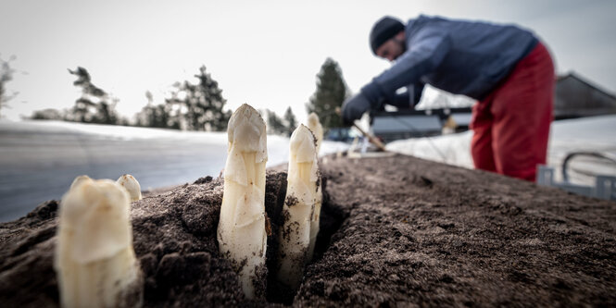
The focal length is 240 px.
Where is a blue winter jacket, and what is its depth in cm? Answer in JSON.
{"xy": [452, 59], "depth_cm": 134.8}
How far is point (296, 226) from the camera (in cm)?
54.6
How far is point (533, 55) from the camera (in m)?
1.292
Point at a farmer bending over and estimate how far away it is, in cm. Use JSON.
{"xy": [470, 75], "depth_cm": 136.7}
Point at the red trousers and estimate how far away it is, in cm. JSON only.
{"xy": [515, 118], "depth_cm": 127.7}
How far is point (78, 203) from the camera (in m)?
0.357
